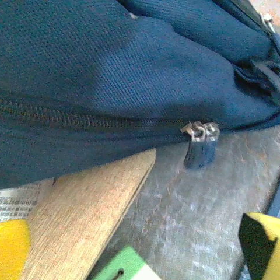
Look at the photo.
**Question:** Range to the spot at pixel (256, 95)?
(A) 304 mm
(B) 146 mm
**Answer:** B

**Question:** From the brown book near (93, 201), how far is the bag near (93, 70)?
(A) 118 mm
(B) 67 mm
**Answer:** A

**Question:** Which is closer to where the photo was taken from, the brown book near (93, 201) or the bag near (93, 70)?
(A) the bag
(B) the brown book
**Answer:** A

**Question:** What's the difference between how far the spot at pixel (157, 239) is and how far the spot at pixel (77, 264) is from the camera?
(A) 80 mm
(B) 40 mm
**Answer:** B

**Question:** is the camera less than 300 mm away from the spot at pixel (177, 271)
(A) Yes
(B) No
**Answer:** A

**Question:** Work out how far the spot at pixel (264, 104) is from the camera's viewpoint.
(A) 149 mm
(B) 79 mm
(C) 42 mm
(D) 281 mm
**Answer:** A

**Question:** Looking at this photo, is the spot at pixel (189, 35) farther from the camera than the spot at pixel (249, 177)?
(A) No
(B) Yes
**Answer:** A

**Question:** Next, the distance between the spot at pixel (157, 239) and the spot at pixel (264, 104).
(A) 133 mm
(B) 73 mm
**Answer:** A

